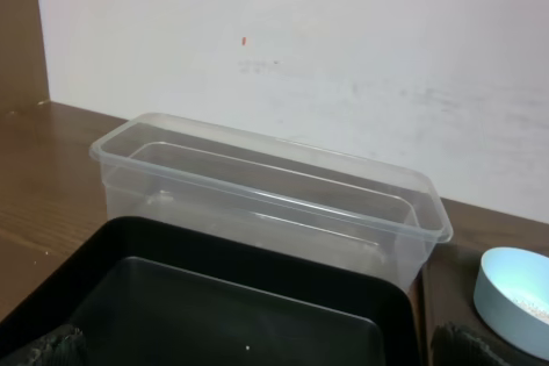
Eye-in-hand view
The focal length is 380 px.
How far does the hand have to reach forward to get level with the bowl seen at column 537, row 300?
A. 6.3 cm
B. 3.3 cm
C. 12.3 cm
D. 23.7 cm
D.
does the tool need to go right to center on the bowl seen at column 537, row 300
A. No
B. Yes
B.
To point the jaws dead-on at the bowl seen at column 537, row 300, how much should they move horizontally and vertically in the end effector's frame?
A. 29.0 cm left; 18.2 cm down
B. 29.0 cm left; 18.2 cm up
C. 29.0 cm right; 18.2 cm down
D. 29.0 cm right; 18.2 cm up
C.
